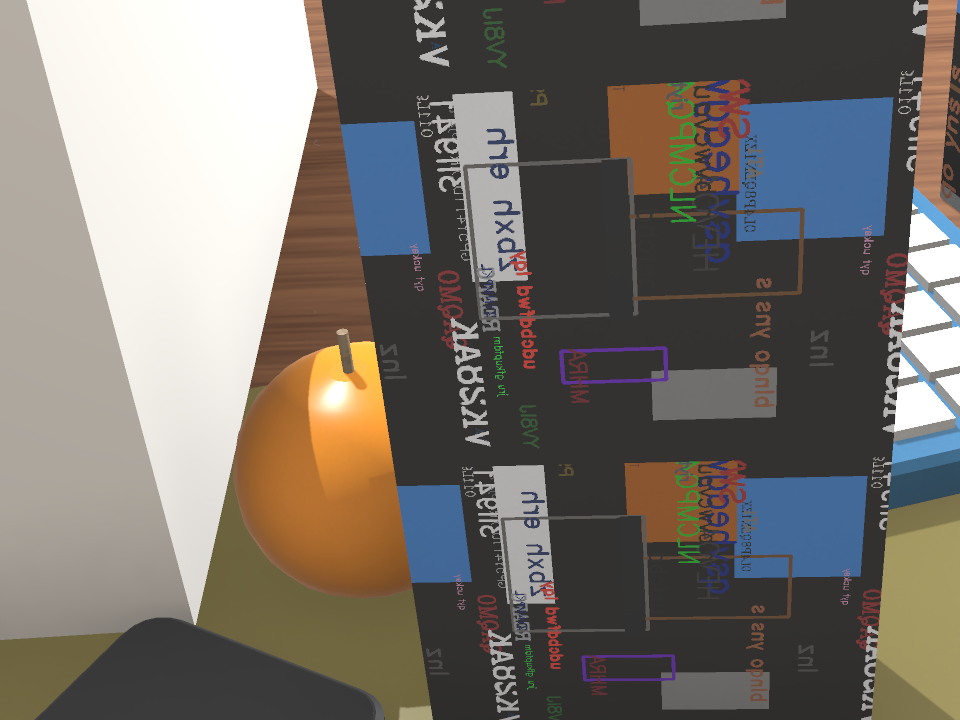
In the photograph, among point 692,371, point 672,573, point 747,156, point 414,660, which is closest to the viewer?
point 747,156

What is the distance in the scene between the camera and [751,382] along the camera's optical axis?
0.248 metres

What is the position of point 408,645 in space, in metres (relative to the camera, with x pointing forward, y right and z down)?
(0.338, -0.016, 0.064)

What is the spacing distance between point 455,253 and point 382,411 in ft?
0.297

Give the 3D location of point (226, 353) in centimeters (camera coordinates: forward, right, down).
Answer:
(40.1, -6.7, -0.2)

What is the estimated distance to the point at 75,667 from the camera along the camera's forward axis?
341mm

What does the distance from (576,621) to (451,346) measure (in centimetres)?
6.5

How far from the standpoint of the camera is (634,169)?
0.228 m

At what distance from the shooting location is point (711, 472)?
10.20 inches

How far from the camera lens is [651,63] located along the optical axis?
0.218 m

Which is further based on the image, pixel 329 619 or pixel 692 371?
pixel 329 619

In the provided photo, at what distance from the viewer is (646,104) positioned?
0.726 ft

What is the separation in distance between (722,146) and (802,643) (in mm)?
104

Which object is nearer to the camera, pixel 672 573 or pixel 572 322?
pixel 572 322

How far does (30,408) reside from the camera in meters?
0.314

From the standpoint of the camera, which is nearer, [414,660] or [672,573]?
[672,573]

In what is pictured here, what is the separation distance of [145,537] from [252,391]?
0.321 feet

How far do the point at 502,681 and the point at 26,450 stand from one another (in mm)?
112

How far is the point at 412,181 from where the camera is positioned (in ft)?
0.760

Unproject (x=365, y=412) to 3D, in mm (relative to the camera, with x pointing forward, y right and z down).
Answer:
(322, -24, 11)

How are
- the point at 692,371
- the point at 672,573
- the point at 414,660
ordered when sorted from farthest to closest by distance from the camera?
the point at 414,660, the point at 672,573, the point at 692,371

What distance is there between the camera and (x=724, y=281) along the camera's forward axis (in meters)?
0.237

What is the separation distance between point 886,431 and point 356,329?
0.224 m
